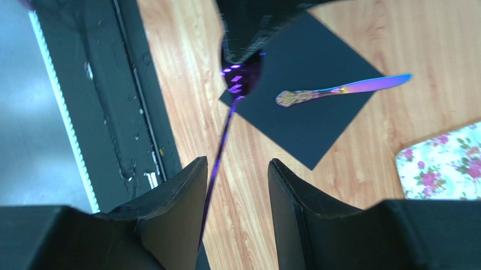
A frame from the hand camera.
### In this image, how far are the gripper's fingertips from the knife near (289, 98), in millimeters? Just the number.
275

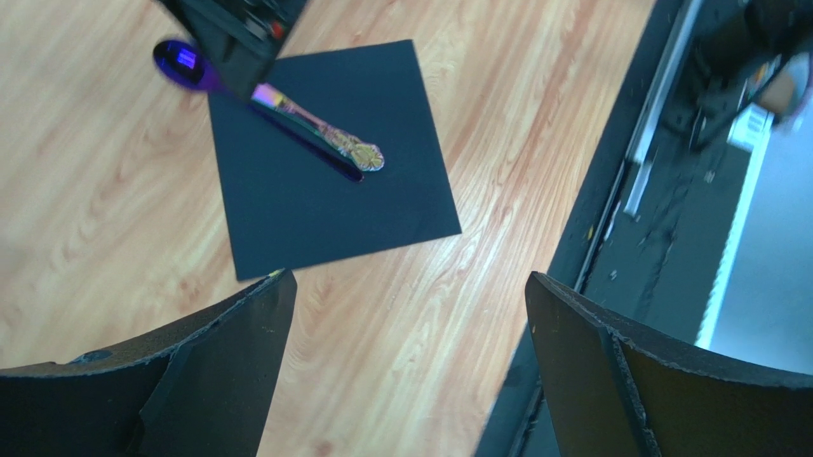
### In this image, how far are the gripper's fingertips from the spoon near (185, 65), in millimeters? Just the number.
333

